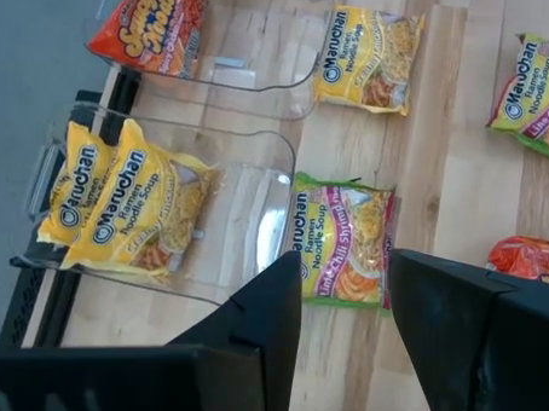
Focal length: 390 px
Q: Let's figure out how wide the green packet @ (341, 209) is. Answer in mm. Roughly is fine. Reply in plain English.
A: The estimated width of the green packet @ (341, 209) is 108 mm.
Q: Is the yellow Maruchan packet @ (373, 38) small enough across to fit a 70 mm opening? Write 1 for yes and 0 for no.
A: 0
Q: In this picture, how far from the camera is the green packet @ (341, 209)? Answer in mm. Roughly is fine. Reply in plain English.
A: Along the camera's viewing axis, the green packet @ (341, 209) is 426 mm out.
